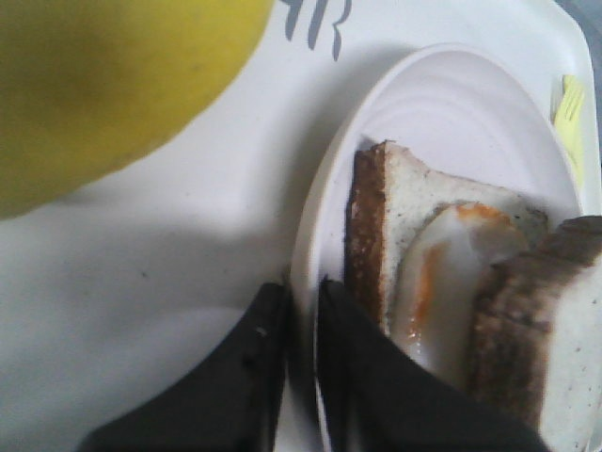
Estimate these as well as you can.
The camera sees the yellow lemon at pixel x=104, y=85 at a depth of 7.0 centimeters.
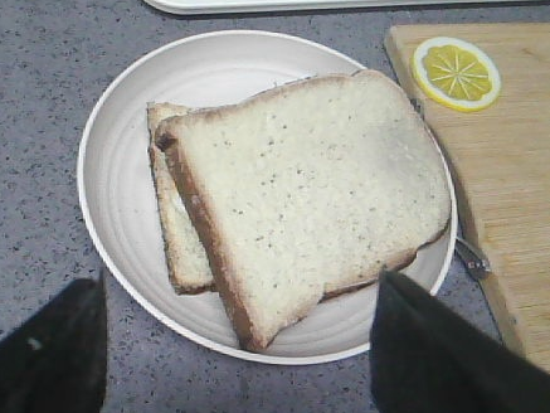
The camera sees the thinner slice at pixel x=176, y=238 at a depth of 29.9 centimeters.
